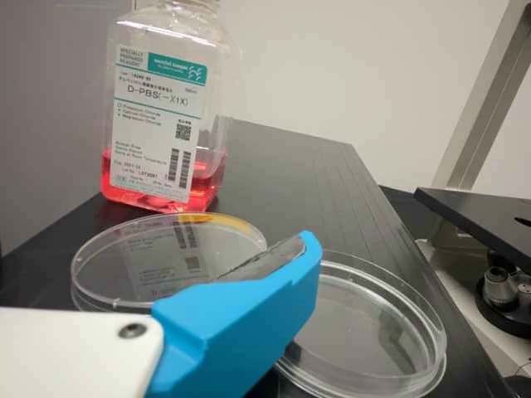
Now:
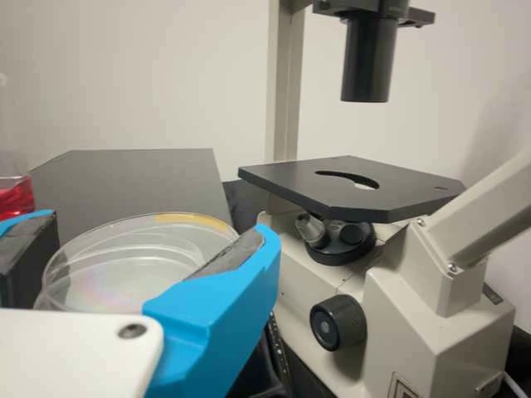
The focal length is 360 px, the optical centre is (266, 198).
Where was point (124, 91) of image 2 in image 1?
[264, 63]
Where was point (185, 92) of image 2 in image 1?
[322, 76]
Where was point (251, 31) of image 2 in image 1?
[412, 25]
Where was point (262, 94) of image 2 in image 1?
[402, 94]
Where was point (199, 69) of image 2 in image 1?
[344, 55]
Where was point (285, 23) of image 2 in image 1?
[522, 35]
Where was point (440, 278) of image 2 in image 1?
out of view
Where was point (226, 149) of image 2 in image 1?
[345, 143]
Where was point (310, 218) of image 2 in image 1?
[508, 275]
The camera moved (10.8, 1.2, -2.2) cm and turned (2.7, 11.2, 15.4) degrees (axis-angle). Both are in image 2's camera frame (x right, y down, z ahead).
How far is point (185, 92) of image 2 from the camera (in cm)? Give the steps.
In image 1: (322, 76)
Lens distortion: small
Corrected for the turn = (322, 76) rotated by (-2.7, -11.2, -15.4) degrees = (220, 94)
Shift in x = 220 - 185 = 35 px
Pixels from centre = 220 - 266 = -46 px
Depth = (focal length · move right - pixels from centre · move ahead) / shift = (360 · 10.8 - (-46) · (-2.2)) / 35 = (3888 - 101.2) / 35 = 3786.8 / 35 = 108.2 cm
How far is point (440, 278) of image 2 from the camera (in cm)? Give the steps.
In image 1: out of view, so can't triangulate
Depth by eye ≈ 28.3 cm
